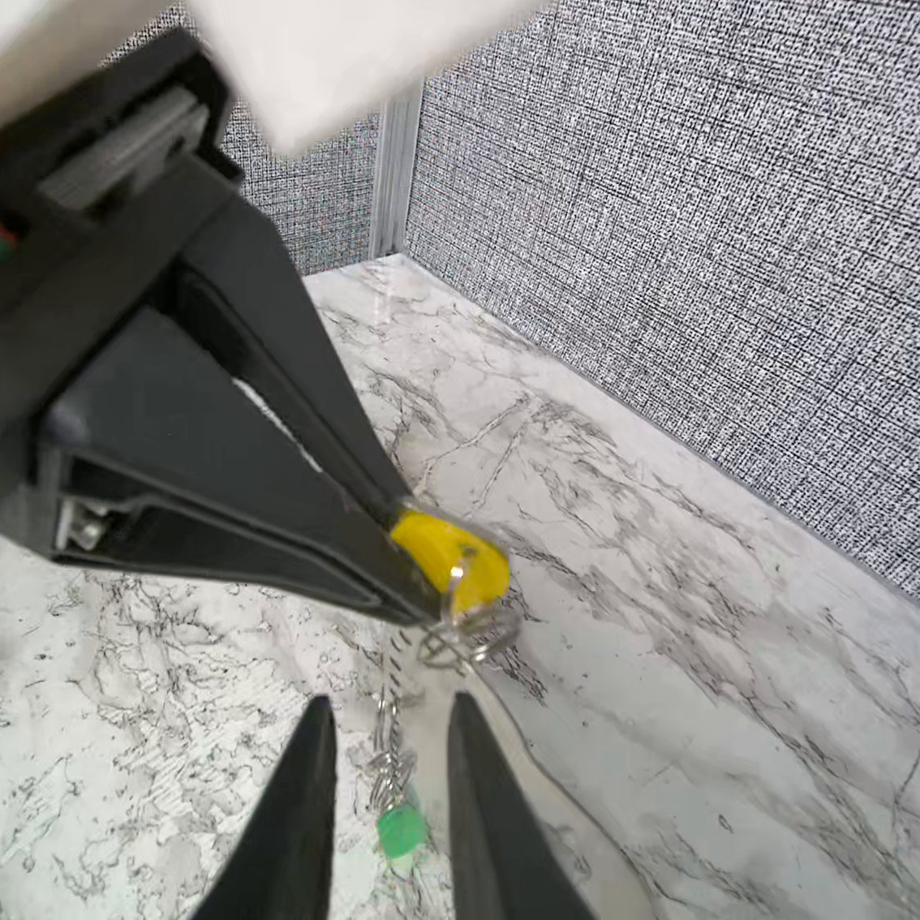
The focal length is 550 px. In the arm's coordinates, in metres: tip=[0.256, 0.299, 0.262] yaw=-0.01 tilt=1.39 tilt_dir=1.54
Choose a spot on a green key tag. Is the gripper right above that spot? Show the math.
Green key tag: at (400, 832)
Spot straight below the gripper: below the picture
Error right in the picture: about 0.032 m
Error up in the picture: about 0.061 m
Picture right, in the arm's axes = (cos(yaw), sin(yaw)) = (cos(-0.01), sin(-0.01)) = (1.000, -0.010)
Picture up, in the arm's axes = (-sin(yaw), cos(yaw)) = (0.010, 1.000)
Move = error right * picture right + error up * picture up = 0.032 * (1.000, -0.010) + 0.061 * (0.010, 1.000) = (0.033, 0.061) m
Target = tip + move = (0.256, 0.299) + (0.033, 0.061) = (0.289, 0.360) m
Distance to move = sqrt(0.033^2 + 0.061^2) = 0.069 m
Lined up (within 0.02 m)? 0.069 >= 0.02, so no
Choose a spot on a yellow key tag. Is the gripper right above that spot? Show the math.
Yellow key tag: at (449, 565)
Spot straight below the gripper: below the picture
Error right in the picture: about 0.009 m
Error up in the picture: about 0.019 m
Picture right, in the arm's axes = (cos(yaw), sin(yaw)) = (cos(-0.01), sin(-0.01)) = (1.000, -0.010)
Picture up, in the arm's axes = (-sin(yaw), cos(yaw)) = (0.010, 1.000)
Move = error right * picture right + error up * picture up = 0.009 * (1.000, -0.010) + 0.019 * (0.010, 1.000) = (0.009, 0.019) m
Target = tip + move = (0.256, 0.299) + (0.009, 0.019) = (0.265, 0.318) m
Distance to move = sqrt(0.009^2 + 0.019^2) = 0.021 m
Lined up (within 0.02 m)? 0.021 >= 0.02, so no
